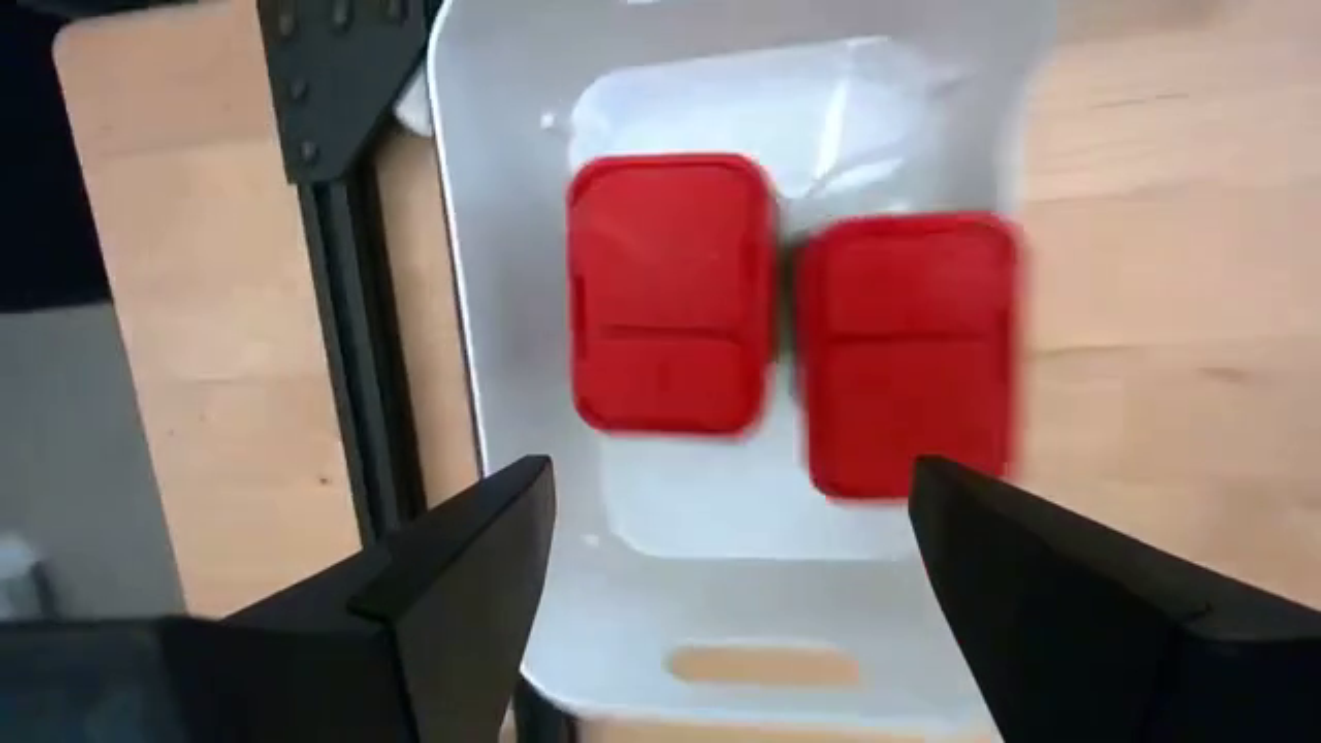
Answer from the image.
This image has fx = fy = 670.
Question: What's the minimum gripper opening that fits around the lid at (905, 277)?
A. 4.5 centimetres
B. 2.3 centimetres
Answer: A

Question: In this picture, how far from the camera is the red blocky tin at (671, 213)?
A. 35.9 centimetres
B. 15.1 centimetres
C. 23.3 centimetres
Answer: B

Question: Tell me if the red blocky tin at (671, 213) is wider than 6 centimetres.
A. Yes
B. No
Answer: B

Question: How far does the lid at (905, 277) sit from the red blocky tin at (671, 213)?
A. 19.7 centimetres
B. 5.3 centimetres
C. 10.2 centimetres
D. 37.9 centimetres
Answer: B

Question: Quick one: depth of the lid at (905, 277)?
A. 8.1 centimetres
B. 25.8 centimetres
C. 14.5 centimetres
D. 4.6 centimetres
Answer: C

